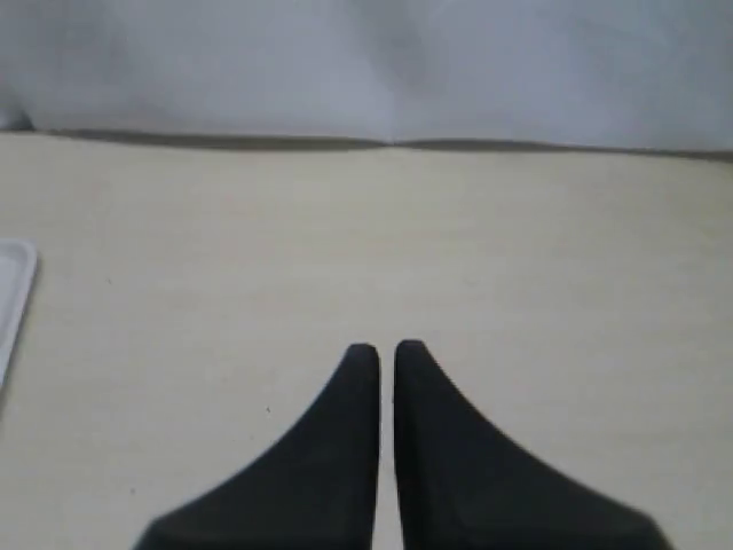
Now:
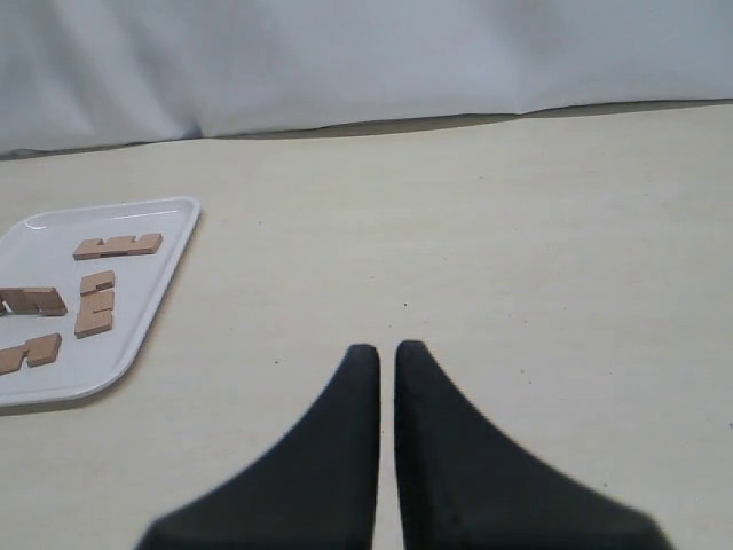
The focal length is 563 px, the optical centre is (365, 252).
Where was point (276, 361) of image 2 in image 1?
[128, 481]
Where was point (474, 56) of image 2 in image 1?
[346, 84]
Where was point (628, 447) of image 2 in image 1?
out of view
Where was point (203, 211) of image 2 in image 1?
[40, 259]
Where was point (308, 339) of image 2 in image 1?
[163, 451]
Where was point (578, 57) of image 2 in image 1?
[446, 98]
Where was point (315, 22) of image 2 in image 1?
[171, 29]
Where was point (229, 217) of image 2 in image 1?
[70, 266]
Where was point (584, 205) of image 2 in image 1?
[438, 276]
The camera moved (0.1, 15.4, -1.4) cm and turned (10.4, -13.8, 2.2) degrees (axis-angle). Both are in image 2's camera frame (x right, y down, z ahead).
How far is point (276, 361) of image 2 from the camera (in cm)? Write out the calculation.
Same point in image 1: (128, 481)
Lens distortion: small
Without the rotation = (128, 481) rotated by (-10.4, 13.8, -2.2) degrees = (272, 597)
Disparity in y = 597 - 361 = 236 px
Pixels from centre = 597 - 252 = 345 px
Depth = (focal length × move down - pixels from centre × move ahead) / disparity = (563 × 15.4 - 345 × (-1.4)) / 236 = (8670.2 - (-483)) / 236 = 9153.2 / 236 = 38.8 cm
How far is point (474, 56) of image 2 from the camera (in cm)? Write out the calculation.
Same point in image 1: (346, 84)
Lens distortion: small
Without the rotation = (346, 84) rotated by (-10.4, 13.8, -2.2) degrees = (477, 187)
Disparity in y = 187 - 56 = 131 px
Pixels from centre = 187 - 252 = -65 px
Depth = (focal length × move down - pixels from centre × move ahead) / disparity = (563 × 15.4 - (-65) × (-1.4)) / 131 = (8670.2 - 91) / 131 = 8579.2 / 131 = 65.5 cm
